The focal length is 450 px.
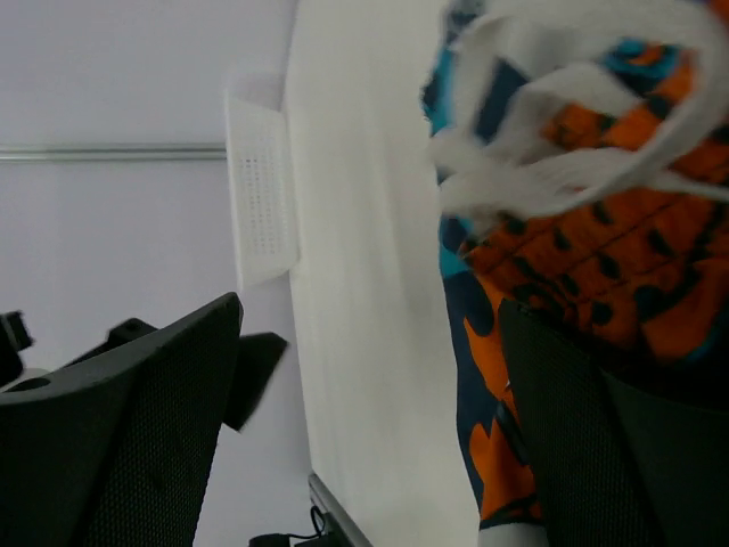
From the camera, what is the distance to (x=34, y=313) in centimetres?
84.6

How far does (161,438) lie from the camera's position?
0.295 feet

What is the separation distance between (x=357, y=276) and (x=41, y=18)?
1.682 ft

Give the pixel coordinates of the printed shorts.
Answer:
[507, 445]

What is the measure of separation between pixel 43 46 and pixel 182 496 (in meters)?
0.717

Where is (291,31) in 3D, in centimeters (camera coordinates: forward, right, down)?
(62.2, -11.3, -34.0)

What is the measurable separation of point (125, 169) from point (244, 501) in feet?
2.329

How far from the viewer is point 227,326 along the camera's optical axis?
12.7 centimetres

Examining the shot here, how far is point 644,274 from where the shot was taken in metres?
0.092

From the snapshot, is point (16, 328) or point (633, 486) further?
point (16, 328)

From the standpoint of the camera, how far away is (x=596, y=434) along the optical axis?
0.080 meters

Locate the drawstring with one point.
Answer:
(547,148)

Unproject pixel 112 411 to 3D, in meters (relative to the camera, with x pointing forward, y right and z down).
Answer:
(0.076, -0.045, 0.025)

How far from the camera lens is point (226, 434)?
2.894 feet

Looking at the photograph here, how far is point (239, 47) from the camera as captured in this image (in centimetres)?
63.6

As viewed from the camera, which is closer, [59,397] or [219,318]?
[59,397]

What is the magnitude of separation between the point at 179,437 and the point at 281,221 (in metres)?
0.718

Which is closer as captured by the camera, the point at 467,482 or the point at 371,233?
the point at 467,482

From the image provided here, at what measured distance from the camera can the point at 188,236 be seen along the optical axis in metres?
0.975
